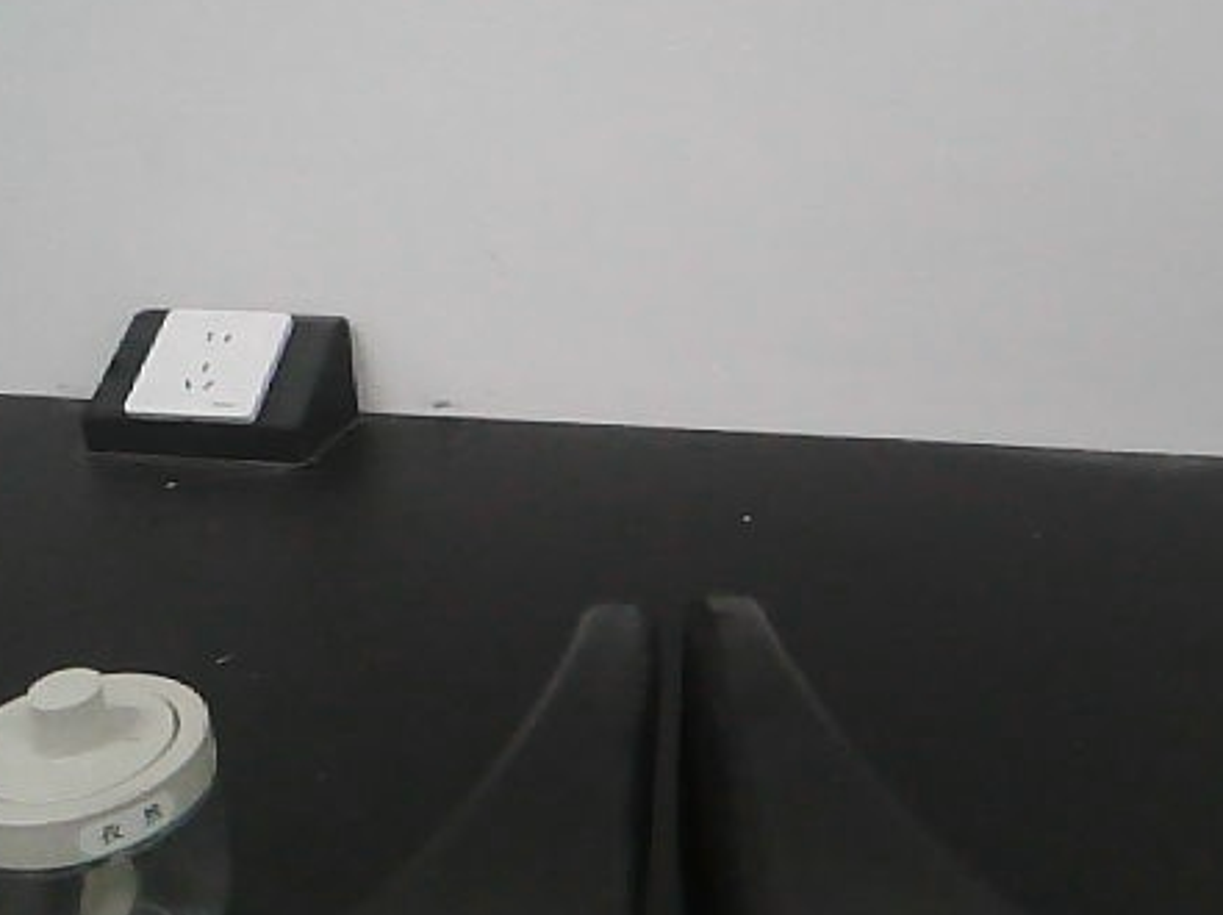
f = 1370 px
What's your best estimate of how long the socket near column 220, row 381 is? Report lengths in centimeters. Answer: 15.9cm
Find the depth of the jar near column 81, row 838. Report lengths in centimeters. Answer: 41.1cm
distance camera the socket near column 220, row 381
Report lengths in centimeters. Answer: 87.9cm
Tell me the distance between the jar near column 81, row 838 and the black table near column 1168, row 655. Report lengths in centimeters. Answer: 46.7cm
